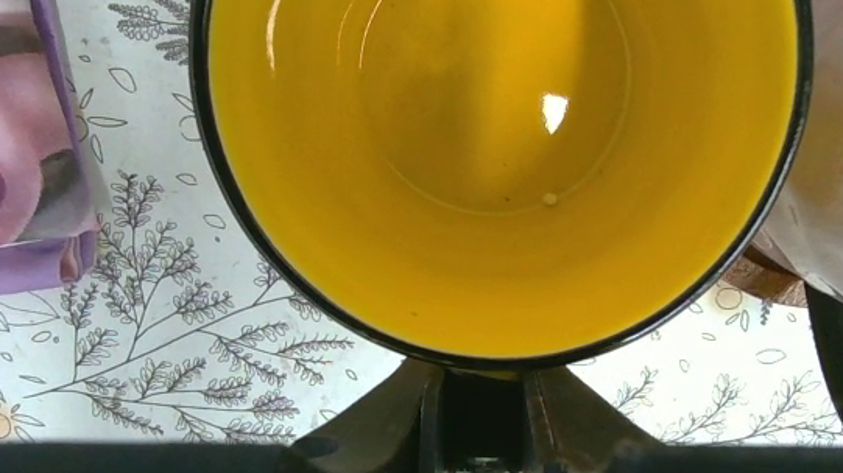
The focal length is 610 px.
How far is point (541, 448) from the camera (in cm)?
7.3
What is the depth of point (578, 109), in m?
0.133
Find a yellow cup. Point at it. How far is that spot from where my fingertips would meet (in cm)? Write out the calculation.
Where the fingertips would meet: pixel (484, 331), depth ≈ 14.9 cm
Yellow cup: pixel (504, 103), depth ≈ 13.3 cm
Forward = object depth - fingertip depth = 13.3 - 14.9 = -1.6 cm
Right of the fingertips ≈ 0.5 cm
Down from the fingertips ≈ -5.2 cm
Straight-line distance = √(forward² + right² + down²) = √((-1.6)² + 0.5² + (-5.2)²) = 5.5 cm
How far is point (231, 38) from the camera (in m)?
0.086
